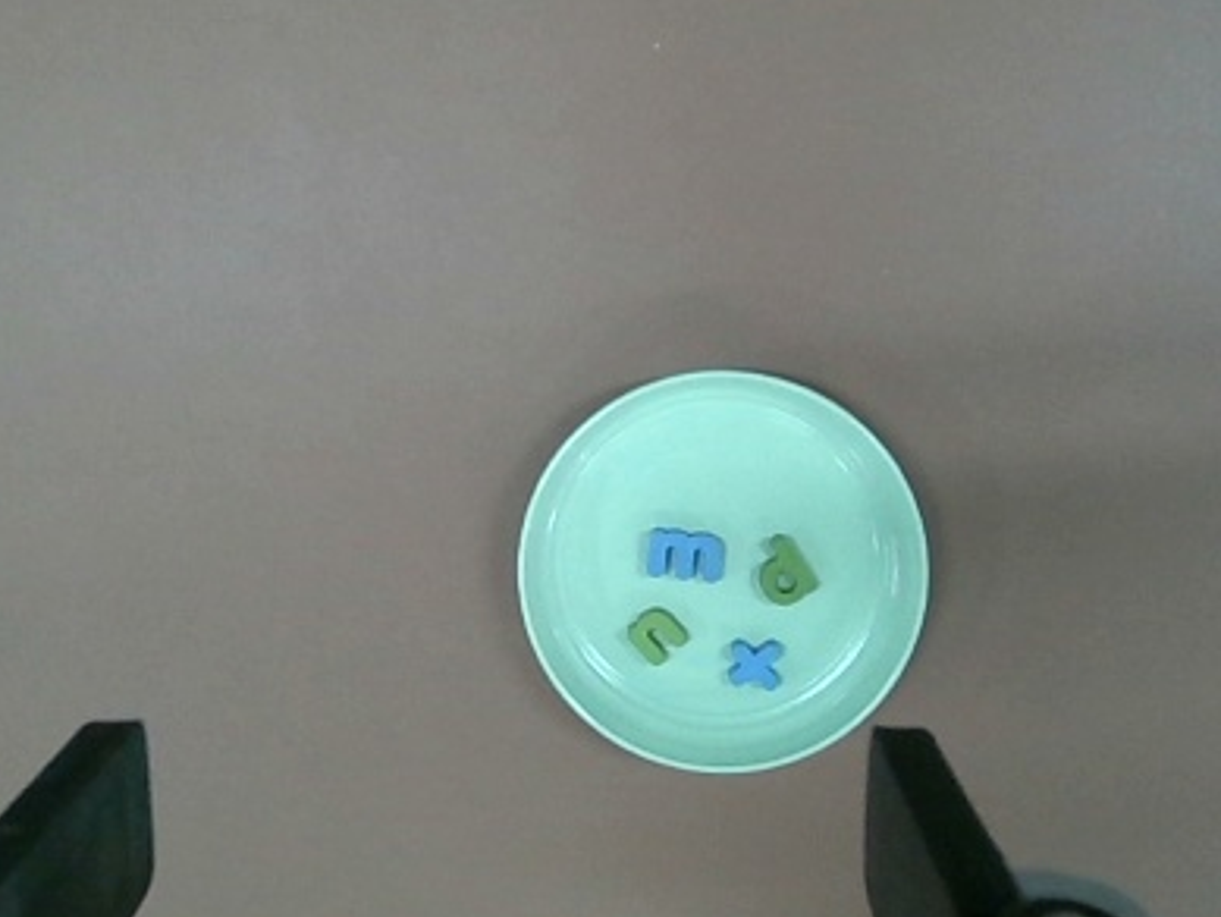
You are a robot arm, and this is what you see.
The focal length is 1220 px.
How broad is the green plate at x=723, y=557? ~19.9cm
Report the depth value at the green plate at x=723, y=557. ~61.5cm
